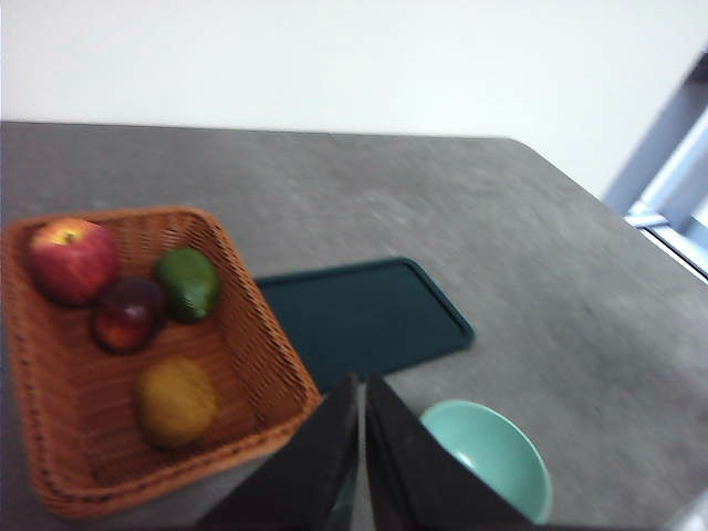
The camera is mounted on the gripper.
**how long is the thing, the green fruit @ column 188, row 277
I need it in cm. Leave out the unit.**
7.2

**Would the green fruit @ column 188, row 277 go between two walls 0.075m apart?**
yes

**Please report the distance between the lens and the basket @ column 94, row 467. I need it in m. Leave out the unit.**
0.366

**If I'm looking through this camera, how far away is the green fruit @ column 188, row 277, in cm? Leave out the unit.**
46.4

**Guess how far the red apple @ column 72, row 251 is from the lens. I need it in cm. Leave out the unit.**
42.4

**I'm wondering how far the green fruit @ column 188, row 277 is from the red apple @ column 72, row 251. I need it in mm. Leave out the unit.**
95

